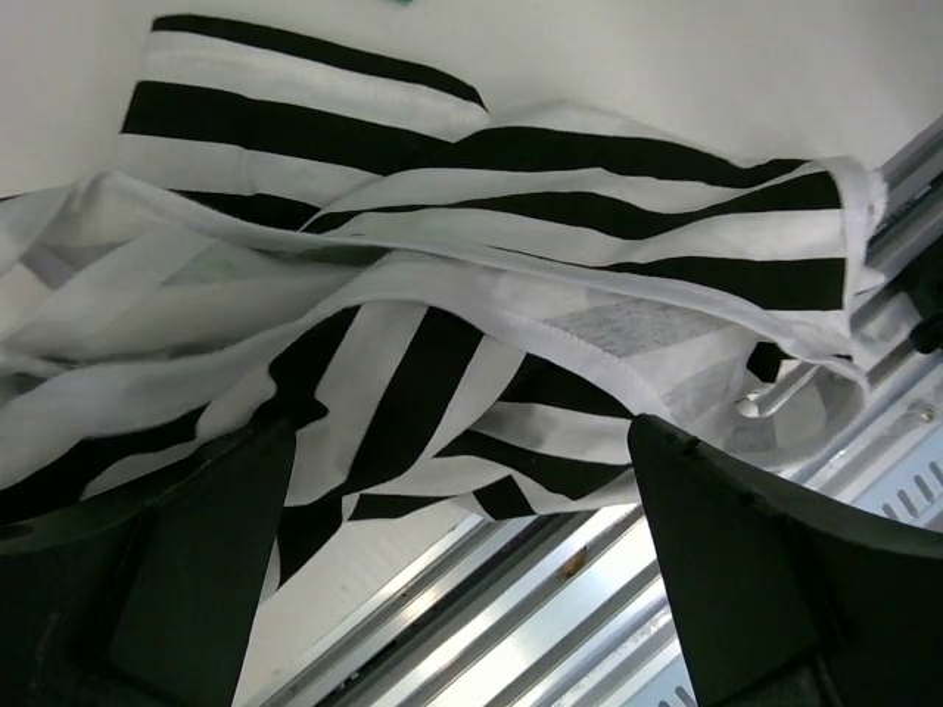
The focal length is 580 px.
Q: how much further does the gripper need to advance to be level with the black-and-white striped cloth near column 318, row 243
(1) 6.3 centimeters
(2) 9.3 centimeters
A: (1) 6.3 centimeters
Q: Relative to the gripper, how far over to the left or right is the black-and-white striped cloth near column 318, row 243?
(1) right: 4.8 centimeters
(2) left: 4.8 centimeters
A: (2) left: 4.8 centimeters
